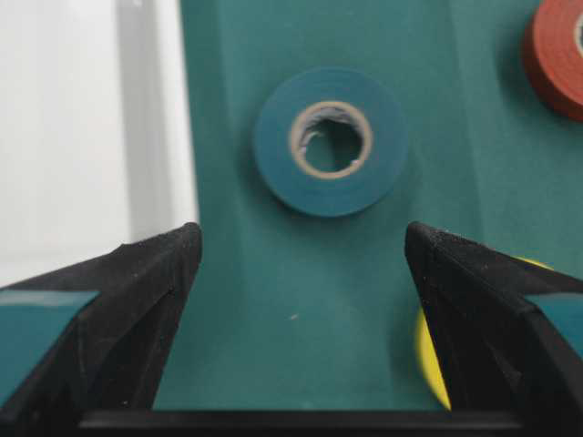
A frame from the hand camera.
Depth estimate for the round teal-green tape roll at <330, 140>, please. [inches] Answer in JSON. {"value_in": 11.2}
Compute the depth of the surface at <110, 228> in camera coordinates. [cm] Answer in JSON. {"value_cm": 28.3}
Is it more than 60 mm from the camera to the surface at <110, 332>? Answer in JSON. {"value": true}
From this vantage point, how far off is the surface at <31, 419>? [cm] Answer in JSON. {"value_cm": 8.6}
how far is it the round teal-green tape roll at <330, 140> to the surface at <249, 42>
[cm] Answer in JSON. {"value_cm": 6.6}
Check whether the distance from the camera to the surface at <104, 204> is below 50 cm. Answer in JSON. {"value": true}
